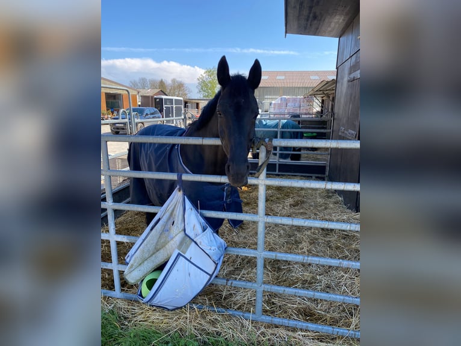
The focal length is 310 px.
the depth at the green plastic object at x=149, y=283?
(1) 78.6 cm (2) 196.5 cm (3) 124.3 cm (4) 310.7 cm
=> (2)
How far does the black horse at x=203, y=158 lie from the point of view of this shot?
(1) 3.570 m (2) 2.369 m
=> (2)
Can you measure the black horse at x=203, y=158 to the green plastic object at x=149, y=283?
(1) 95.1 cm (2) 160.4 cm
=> (1)
